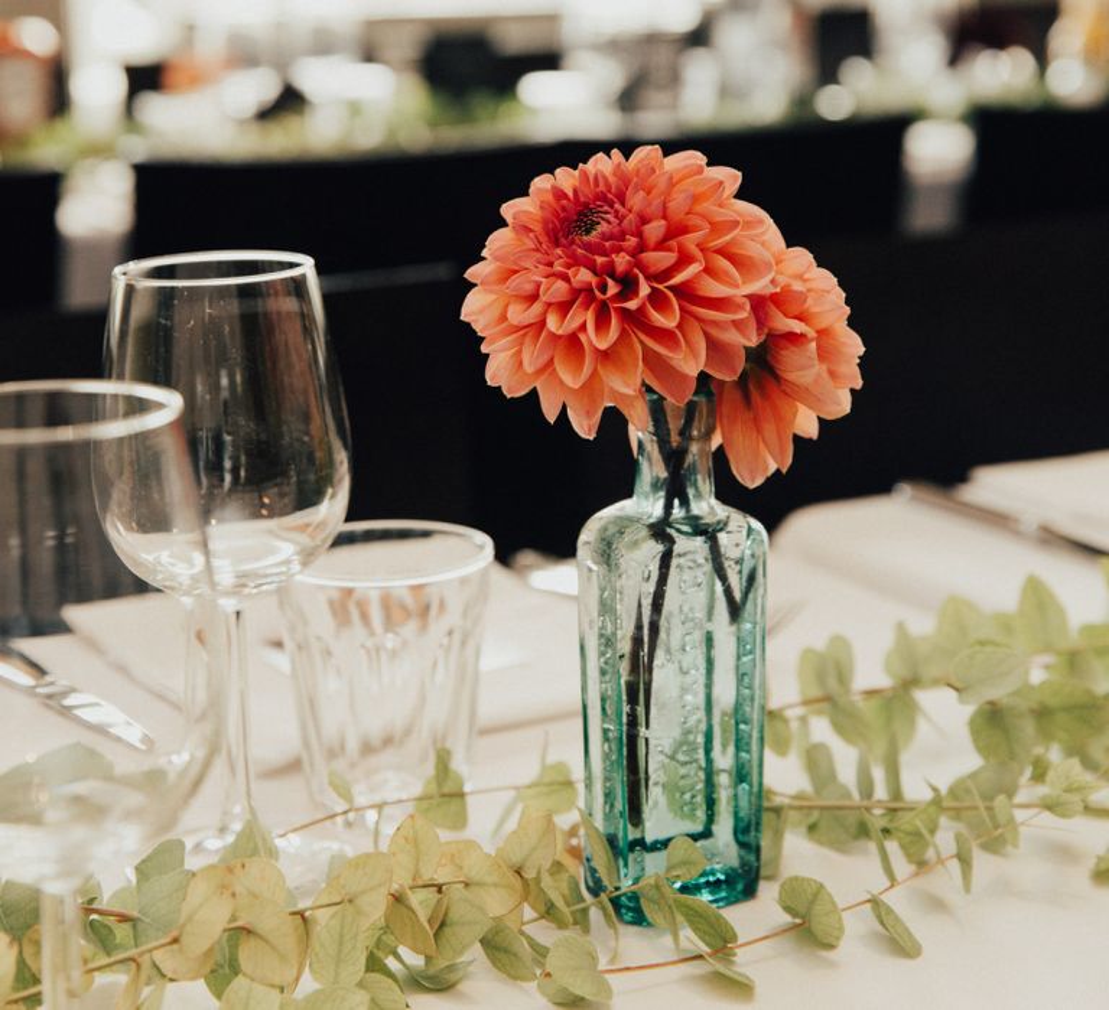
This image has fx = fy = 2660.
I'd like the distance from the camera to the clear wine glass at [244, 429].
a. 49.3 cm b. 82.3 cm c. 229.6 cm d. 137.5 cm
b
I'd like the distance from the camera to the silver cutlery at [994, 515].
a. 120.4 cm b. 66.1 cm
a
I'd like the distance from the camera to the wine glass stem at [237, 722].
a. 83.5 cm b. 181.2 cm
a
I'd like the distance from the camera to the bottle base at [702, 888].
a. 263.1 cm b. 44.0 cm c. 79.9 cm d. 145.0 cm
c
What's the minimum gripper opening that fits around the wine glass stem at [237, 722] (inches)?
0.3 in.
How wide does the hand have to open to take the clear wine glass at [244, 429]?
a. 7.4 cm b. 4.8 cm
a
